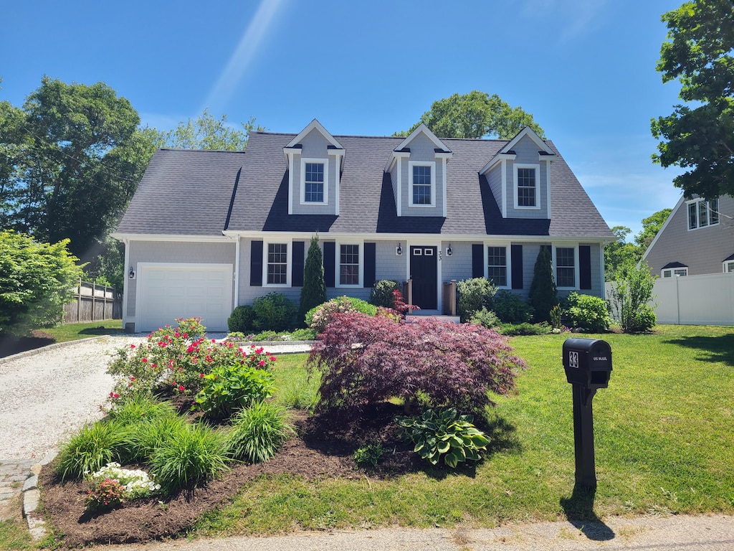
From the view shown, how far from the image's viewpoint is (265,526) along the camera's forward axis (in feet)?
11.9

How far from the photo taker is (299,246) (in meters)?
16.2

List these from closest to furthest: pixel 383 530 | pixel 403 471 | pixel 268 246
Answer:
pixel 383 530, pixel 403 471, pixel 268 246

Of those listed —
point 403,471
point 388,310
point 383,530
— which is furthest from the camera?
point 388,310

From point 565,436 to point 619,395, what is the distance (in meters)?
1.90

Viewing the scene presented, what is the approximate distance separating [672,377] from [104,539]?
796 centimetres

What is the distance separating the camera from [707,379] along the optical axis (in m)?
7.29

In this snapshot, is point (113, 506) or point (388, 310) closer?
point (113, 506)

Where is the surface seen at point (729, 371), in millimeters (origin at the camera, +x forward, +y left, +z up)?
(7773, -6089, -1620)

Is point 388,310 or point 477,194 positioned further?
point 477,194

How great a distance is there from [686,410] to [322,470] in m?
4.78

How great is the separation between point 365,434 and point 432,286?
11826mm

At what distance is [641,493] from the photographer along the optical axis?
4074mm

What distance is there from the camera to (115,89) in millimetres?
31516

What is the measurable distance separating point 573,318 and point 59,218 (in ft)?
98.2

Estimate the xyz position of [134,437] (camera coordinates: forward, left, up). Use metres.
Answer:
(4.74, 2.38, -1.66)

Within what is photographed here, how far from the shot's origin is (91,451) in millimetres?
4570

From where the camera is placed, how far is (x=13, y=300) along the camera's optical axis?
1146cm

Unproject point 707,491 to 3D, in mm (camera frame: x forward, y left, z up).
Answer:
(4125, -3033, -1927)

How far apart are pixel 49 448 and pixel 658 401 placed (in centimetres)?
786

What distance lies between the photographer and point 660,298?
1948cm

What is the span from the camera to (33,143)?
28.2 meters

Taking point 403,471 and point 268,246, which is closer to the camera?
point 403,471
